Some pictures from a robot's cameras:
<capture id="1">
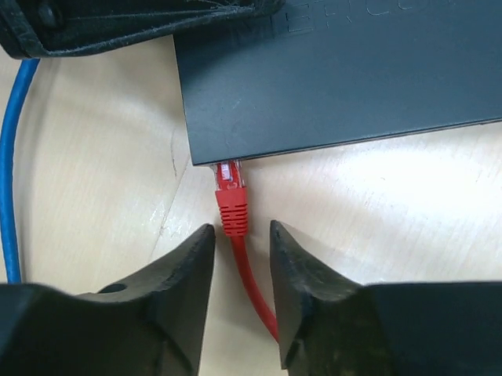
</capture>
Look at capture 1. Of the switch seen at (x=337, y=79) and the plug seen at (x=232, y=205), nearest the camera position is the switch.
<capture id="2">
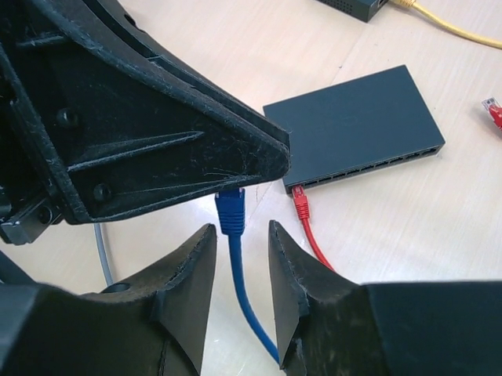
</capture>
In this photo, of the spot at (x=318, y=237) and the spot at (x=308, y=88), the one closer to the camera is the spot at (x=318, y=237).
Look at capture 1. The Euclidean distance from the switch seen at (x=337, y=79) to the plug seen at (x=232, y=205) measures seven centimetres.
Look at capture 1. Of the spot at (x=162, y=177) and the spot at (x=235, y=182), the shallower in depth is the spot at (x=235, y=182).
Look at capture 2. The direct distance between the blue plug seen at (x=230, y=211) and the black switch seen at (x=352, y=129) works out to twenty-two centimetres.
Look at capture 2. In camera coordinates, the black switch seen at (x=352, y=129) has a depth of thirty-one centimetres.
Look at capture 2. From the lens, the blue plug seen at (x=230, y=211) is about fourteen centimetres away.
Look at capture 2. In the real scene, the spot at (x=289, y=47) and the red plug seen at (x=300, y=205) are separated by twenty-two centimetres, point to point.
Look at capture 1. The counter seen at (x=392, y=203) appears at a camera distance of fifteen centimetres.
